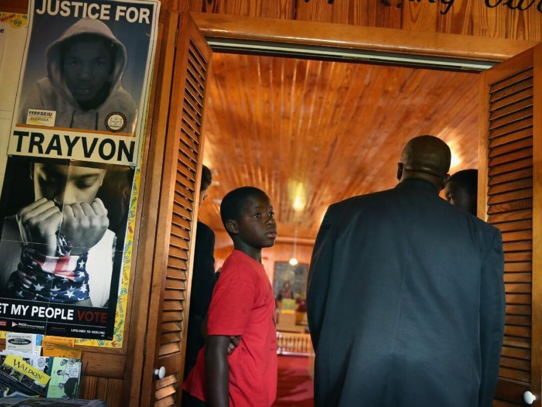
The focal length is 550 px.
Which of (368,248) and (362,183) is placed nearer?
(368,248)

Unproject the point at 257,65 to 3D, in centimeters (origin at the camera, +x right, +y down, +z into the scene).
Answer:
(-11, -107, 426)

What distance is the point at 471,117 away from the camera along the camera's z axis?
16.1 feet

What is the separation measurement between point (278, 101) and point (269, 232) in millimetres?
2924

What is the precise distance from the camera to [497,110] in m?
2.56

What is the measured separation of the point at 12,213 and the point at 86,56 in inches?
29.3

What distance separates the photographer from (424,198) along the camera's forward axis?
1.76 m

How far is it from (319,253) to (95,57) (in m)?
1.36

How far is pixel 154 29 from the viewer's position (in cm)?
243

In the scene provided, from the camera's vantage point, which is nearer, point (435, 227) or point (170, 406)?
point (435, 227)

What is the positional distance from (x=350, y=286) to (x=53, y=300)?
1248 mm

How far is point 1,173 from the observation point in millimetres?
2334

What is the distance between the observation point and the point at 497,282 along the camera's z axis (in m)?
1.74

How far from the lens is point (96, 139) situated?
7.67 feet

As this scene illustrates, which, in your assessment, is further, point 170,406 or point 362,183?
point 362,183

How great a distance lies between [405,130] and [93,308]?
3.93 metres

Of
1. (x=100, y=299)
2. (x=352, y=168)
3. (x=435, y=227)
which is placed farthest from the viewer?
(x=352, y=168)

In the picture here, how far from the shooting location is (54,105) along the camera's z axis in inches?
93.0

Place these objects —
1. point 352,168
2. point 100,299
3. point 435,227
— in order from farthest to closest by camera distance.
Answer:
point 352,168 → point 100,299 → point 435,227

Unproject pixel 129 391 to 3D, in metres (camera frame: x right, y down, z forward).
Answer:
(-0.54, 0.71, 2.10)

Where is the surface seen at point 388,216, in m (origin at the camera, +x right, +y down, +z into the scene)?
(0.37, 0.04, 1.75)

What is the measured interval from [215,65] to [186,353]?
243 cm

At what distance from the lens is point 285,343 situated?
10287mm
